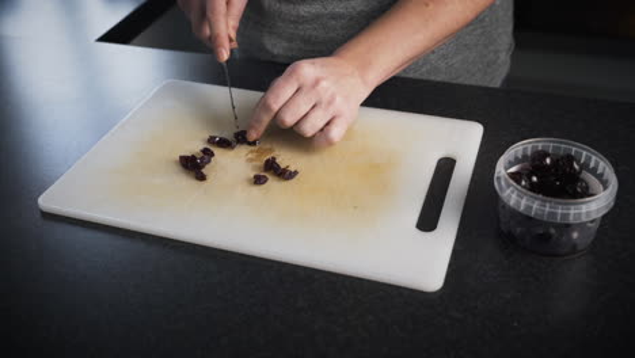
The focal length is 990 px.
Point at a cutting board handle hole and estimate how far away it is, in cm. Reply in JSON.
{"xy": [436, 194], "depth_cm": 93.6}
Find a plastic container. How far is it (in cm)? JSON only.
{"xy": [554, 212], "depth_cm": 81.9}
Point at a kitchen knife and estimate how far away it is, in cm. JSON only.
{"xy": [229, 92], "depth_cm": 105.7}
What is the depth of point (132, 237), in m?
0.901
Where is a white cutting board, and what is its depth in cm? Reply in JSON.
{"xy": [278, 216], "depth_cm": 90.7}
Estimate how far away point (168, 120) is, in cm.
105.7
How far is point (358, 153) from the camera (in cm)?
98.3
